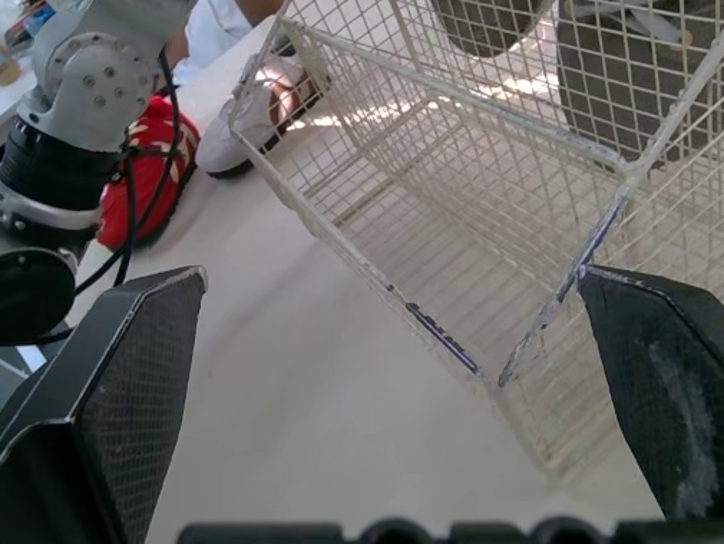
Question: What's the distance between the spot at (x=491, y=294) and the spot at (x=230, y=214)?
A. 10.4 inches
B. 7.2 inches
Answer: A. 10.4 inches

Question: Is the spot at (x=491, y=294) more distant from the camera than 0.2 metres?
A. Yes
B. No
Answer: A. Yes

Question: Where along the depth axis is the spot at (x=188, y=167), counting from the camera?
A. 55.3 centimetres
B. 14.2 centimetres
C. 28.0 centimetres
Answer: A. 55.3 centimetres

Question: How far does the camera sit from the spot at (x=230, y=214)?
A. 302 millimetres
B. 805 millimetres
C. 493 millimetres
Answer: C. 493 millimetres

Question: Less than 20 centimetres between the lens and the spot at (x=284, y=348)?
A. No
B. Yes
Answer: A. No

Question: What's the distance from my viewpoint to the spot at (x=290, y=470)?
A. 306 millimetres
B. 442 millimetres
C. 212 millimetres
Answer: A. 306 millimetres

